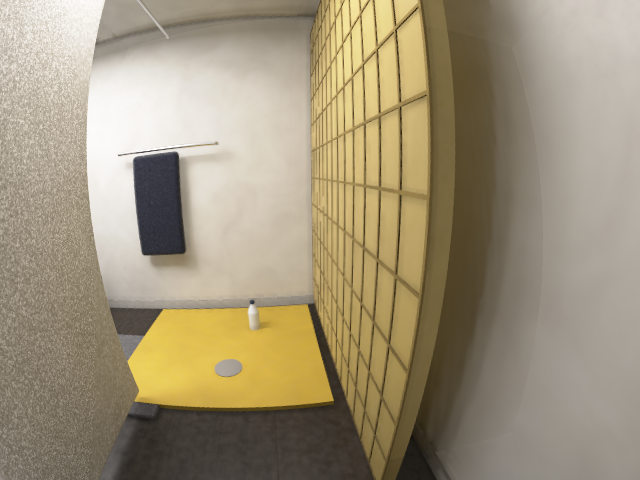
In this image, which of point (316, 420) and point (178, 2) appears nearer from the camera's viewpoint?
point (316, 420)

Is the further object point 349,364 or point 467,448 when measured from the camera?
point 349,364

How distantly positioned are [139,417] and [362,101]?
1.845 metres

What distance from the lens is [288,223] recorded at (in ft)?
7.887

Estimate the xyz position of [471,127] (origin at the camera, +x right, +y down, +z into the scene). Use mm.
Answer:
(463, -344, 737)

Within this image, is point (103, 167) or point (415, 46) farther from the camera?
point (103, 167)

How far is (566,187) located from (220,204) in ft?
7.526

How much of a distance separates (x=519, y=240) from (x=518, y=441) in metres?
0.557

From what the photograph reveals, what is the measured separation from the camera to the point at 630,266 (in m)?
0.283

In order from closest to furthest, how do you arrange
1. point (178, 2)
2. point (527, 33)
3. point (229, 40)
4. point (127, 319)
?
1. point (527, 33)
2. point (178, 2)
3. point (229, 40)
4. point (127, 319)

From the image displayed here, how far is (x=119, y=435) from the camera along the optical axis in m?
0.950

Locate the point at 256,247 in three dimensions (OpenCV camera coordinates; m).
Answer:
(-0.548, 0.065, 2.409)

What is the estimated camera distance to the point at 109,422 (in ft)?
2.779

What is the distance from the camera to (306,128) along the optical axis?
2238 millimetres

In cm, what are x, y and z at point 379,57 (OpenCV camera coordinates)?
(17.5, -53.8, 70.6)

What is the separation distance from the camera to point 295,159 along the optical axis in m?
2.286

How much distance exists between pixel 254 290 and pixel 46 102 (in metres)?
2.166

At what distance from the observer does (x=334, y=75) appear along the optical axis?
128.6 cm

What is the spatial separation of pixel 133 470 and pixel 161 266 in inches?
71.91

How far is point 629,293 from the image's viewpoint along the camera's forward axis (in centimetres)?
28.1

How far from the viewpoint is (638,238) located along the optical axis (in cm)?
26.5

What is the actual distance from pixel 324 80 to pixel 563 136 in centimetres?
145.2

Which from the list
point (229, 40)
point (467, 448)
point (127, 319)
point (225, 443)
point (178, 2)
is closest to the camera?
point (467, 448)
